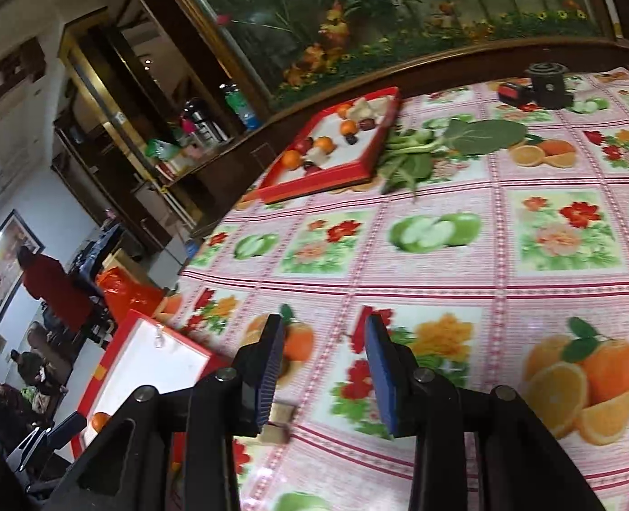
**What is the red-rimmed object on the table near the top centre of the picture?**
It is a tray holding small orange round items and some pale and dark pieces.

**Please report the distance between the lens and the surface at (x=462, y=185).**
24.7 cm

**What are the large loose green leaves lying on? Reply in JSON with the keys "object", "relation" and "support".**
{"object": "green leaves", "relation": "on", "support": "patterned tablecloth"}

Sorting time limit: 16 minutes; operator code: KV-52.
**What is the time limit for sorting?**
16 minutes

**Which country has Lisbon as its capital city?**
Lisbon is the capital of Portugal.

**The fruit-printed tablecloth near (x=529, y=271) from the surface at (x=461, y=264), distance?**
5.5 cm

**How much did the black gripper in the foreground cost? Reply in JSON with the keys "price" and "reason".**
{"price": null, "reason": "The photo can't tell what the gripper cost."}

